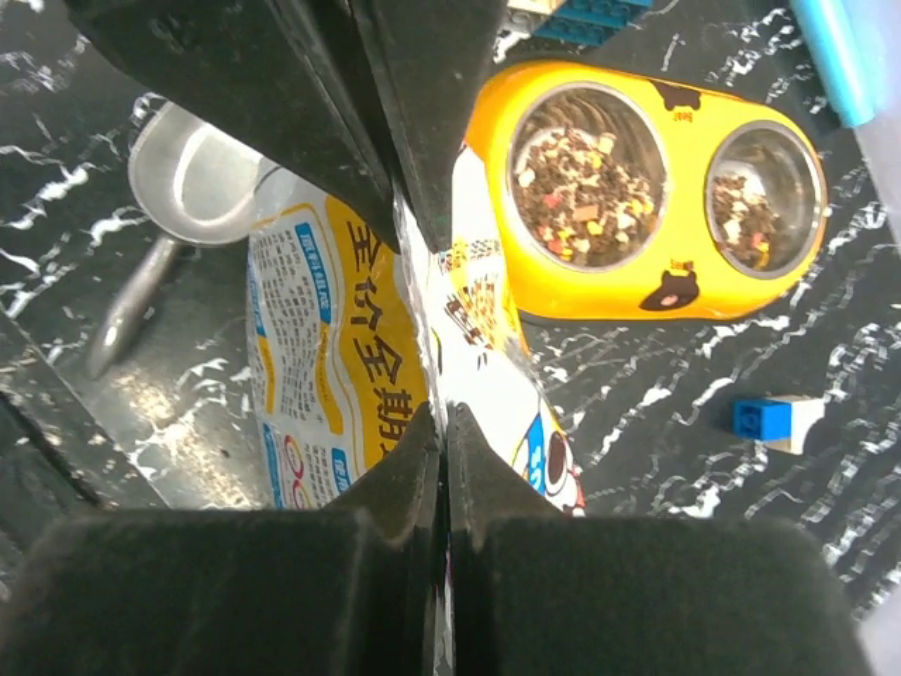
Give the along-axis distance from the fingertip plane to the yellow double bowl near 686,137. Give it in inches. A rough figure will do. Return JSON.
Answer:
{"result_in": 13}
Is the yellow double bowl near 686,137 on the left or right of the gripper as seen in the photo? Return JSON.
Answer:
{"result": "right"}
